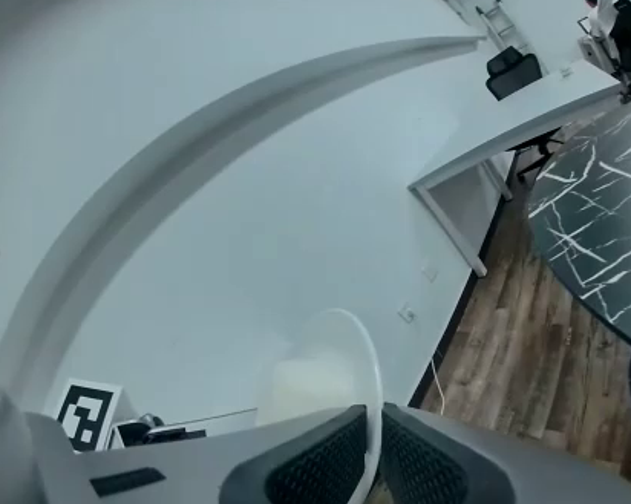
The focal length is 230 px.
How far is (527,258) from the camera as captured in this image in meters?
0.972

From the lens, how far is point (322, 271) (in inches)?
35.25

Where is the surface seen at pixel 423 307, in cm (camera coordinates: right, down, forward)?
(52.4, 26.6, 102.2)

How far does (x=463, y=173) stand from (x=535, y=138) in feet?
2.151

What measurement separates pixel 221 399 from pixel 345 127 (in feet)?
4.059

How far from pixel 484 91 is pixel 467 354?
282.2 centimetres

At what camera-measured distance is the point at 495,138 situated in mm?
675

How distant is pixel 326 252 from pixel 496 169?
1.623 meters

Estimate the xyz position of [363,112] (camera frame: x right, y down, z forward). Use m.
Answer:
(0.221, -0.749, 1.149)

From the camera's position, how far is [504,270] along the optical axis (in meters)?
1.062

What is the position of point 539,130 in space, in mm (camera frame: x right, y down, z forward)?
(732, -469, 532)

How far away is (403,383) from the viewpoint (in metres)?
0.897

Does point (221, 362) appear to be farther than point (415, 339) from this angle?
No

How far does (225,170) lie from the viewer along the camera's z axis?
85.5cm

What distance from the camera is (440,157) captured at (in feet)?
3.597

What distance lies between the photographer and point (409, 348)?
946mm

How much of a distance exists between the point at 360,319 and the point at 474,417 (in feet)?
2.092

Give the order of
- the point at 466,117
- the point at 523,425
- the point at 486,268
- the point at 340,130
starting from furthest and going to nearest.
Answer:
the point at 466,117 → the point at 486,268 → the point at 340,130 → the point at 523,425

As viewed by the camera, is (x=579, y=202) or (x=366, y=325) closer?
(x=579, y=202)

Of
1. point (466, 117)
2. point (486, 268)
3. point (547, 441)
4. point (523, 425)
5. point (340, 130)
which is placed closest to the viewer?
point (547, 441)

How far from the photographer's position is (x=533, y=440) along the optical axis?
0.377m

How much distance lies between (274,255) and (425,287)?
73.4 centimetres

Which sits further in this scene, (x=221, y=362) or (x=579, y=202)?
(x=221, y=362)
